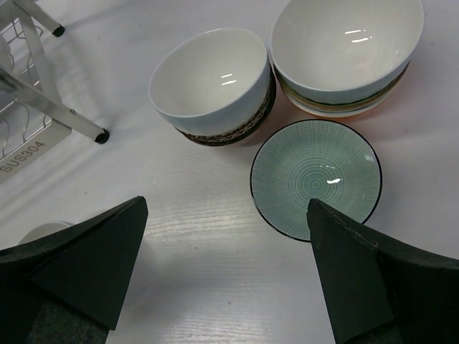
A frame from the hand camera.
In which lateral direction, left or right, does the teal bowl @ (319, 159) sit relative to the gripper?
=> right
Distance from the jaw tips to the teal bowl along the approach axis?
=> 0.103 meters
